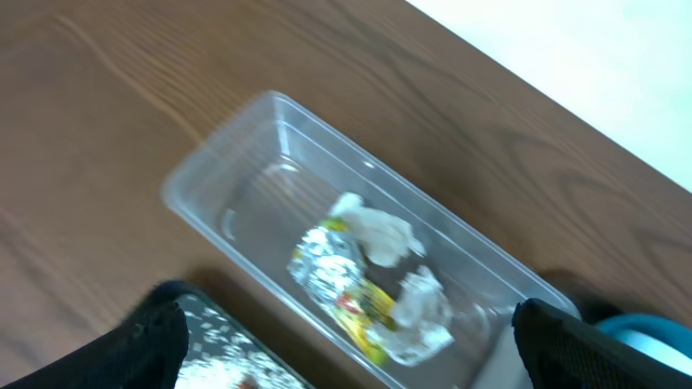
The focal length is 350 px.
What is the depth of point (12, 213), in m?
0.337
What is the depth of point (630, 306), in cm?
37.9
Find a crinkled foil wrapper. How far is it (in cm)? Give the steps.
Location: (328, 264)
Opposite edges: (303, 287), (353, 237)
Span in pixels = sqrt((353 - 303)**2 + (287 - 237)**2) = 71 px
Actual span ~ 6.6 cm
Depth = focal length * actual span / span in pixels = 350 * 6.6 / 71 = 32.5 cm
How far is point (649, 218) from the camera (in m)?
0.422
